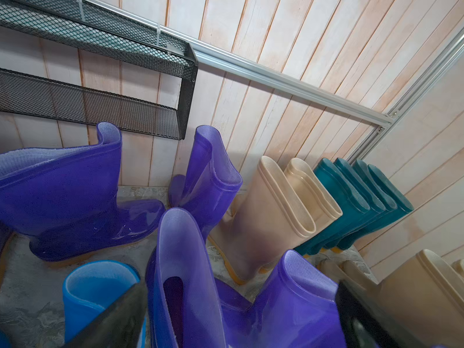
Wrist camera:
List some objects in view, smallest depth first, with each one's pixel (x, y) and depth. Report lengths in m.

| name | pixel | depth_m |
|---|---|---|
| purple rubber boot | [211, 182] | 0.317 |
| beige rubber boot | [271, 220] | 0.342 |
| beige rubber boot | [324, 209] | 0.363 |

